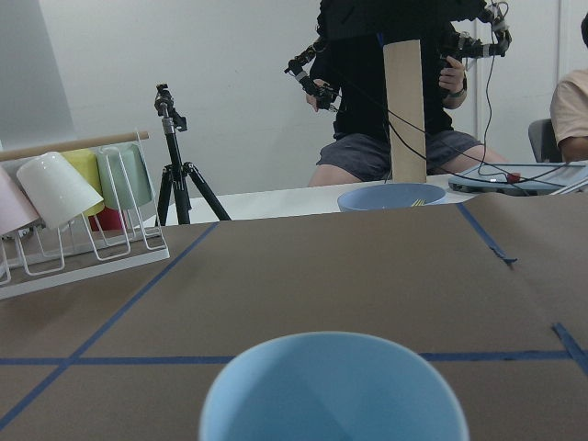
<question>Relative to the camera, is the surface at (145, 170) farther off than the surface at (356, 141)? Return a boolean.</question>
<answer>False</answer>
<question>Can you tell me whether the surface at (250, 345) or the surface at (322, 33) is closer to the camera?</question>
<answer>The surface at (250, 345).</answer>
